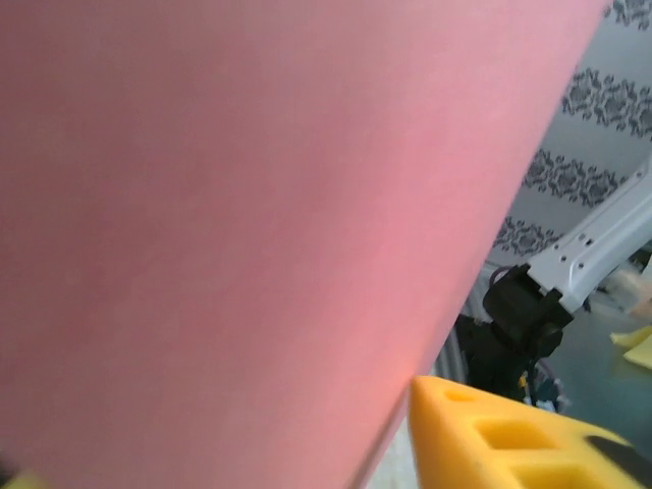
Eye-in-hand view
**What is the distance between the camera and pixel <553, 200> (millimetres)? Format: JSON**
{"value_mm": 743}

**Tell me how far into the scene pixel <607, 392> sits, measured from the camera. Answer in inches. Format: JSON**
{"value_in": 22.7}

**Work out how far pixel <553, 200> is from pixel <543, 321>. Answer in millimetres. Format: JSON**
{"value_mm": 400}

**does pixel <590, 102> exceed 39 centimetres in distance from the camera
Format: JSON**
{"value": true}

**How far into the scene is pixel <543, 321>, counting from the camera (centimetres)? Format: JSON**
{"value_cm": 43.6}

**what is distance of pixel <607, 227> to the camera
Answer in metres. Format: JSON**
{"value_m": 0.418}

